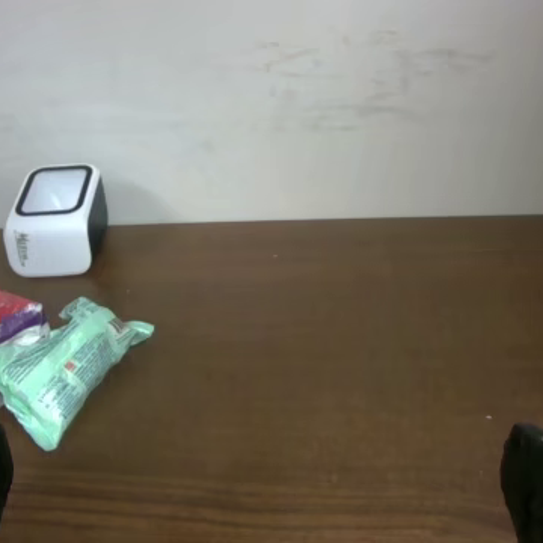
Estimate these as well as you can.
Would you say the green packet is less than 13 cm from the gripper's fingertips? nope
